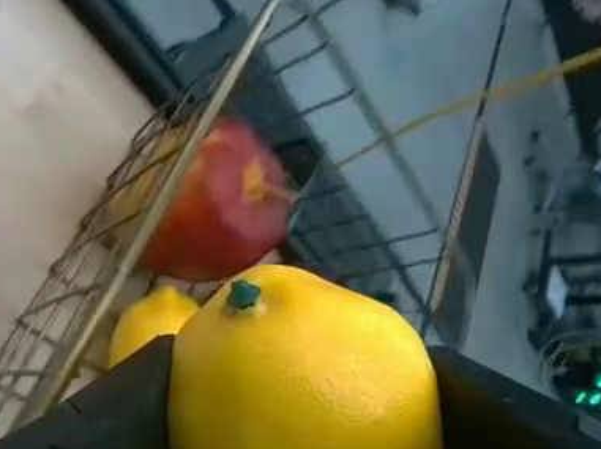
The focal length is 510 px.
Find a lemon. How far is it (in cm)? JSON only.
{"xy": [160, 312], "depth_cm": 24.0}
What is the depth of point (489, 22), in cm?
362.1
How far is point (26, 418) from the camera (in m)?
0.115
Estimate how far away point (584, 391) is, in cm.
440.8
